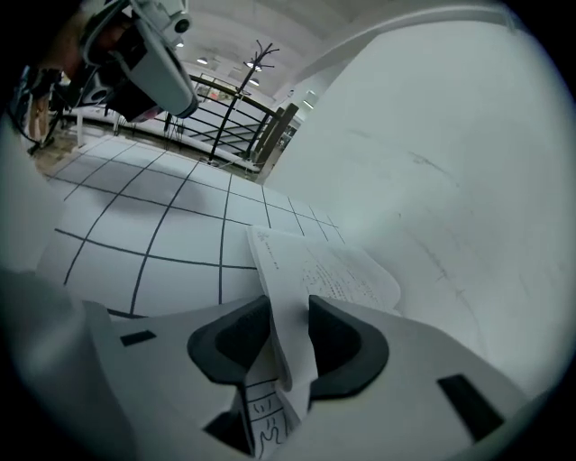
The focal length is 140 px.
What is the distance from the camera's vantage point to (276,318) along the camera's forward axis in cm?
9.9

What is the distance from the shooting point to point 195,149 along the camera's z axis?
1.70 meters

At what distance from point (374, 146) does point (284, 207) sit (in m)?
0.37

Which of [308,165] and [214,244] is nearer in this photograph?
[214,244]

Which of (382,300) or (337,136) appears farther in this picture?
(337,136)

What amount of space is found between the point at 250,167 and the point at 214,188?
2.31 m

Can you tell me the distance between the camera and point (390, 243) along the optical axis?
26.6 centimetres

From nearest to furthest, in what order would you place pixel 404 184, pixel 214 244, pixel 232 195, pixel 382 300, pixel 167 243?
pixel 167 243 < pixel 214 244 < pixel 382 300 < pixel 232 195 < pixel 404 184

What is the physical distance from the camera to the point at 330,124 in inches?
23.48

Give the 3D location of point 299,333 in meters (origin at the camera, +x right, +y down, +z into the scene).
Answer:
(0.010, 0.086, 0.097)

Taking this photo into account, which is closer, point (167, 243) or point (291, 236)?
point (167, 243)

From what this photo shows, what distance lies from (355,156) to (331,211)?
0.719 feet

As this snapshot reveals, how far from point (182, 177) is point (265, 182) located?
1.14 meters

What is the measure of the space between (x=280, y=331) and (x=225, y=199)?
0.609ft

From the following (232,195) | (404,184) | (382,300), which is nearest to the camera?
(382,300)

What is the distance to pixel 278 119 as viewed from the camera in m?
1.79

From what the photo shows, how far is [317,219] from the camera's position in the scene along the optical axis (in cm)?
33.0

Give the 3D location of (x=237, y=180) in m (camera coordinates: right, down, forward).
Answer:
(-0.100, -0.098, 0.252)

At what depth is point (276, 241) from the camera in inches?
6.37

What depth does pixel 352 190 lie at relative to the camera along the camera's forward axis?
15.53 inches

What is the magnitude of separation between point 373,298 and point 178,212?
0.27 meters

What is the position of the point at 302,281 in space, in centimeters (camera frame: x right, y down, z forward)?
(1.4, 5.1, 13.0)

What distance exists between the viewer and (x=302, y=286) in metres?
0.13
